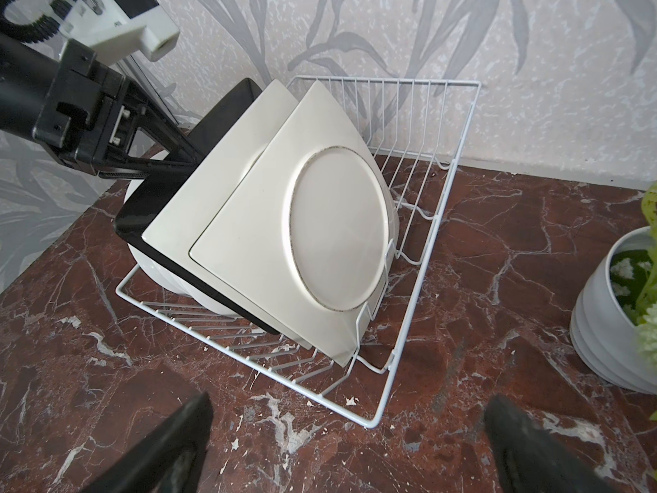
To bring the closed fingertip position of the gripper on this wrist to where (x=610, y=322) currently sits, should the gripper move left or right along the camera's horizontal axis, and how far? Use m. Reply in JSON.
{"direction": "right", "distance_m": 0.230}

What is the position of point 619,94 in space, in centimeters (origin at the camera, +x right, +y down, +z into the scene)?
(38.5, -18.9, 34.4)

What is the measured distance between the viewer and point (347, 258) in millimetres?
288

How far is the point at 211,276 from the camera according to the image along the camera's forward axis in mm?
209

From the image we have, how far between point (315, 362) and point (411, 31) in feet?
1.508

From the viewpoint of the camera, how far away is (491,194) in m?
0.428

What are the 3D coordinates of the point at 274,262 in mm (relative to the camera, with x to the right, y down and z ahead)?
(-43, 12, 231)

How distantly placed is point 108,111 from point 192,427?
0.732 feet

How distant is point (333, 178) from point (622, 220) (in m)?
0.408

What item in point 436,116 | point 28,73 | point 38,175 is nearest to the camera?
point 28,73

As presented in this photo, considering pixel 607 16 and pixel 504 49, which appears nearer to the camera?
pixel 607 16

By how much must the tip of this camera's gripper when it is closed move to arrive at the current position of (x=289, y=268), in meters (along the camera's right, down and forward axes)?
(-0.037, -0.033, 0.145)

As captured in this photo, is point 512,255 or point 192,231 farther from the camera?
point 512,255

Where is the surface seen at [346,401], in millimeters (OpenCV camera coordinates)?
(22, 171, 325)

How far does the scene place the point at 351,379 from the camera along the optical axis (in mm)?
337

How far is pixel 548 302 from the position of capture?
0.326 metres

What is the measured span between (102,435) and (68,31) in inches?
16.60

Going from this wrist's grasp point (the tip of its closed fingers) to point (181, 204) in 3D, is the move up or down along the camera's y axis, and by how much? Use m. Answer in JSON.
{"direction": "up", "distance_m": 0.083}

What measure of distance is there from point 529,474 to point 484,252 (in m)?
0.358

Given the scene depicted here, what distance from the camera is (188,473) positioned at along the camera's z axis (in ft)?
0.275

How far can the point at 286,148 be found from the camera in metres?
0.243

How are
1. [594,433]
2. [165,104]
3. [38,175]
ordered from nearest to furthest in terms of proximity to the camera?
1. [594,433]
2. [38,175]
3. [165,104]

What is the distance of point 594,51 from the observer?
1.072 ft

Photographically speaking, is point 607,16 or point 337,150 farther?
point 607,16

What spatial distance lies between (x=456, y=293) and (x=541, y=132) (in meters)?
0.290

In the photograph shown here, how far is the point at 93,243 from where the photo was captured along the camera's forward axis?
59.3 cm

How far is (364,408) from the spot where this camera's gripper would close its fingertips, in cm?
25.8
